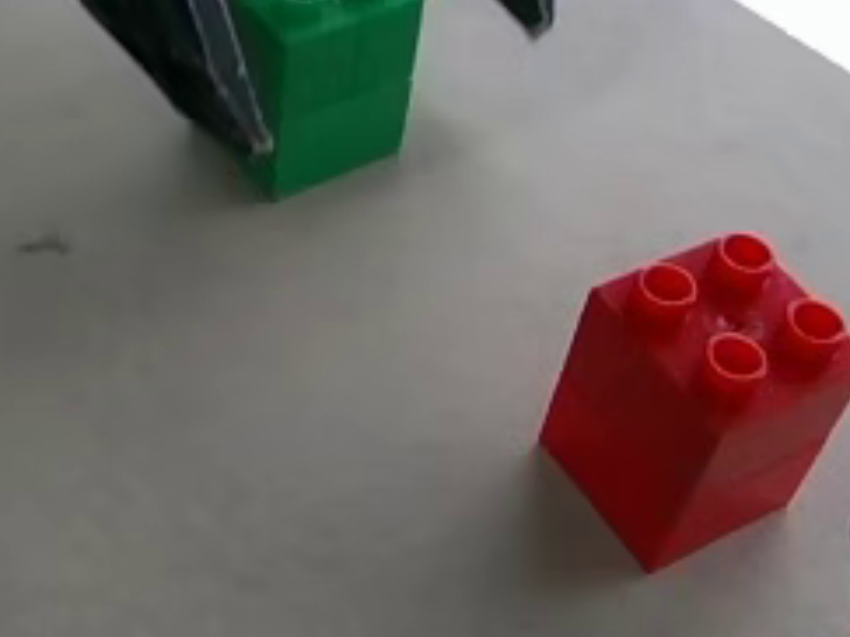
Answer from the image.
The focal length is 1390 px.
- If motion from the red cube near x=708, y=383's position to the green cube near x=327, y=5's position continued one more equal step, would it end up to the right or left of the green cube near x=327, y=5?
- left
- In pixel coordinates with the origin at the top-left and y increasing downward, which has the larger y value: the green cube near x=327, y=5 or the red cube near x=708, y=383?
- the red cube
- Looking through the back of a transparency of this image, is the green cube near x=327, y=5 on the right or left of the red cube near x=708, y=383?
- right
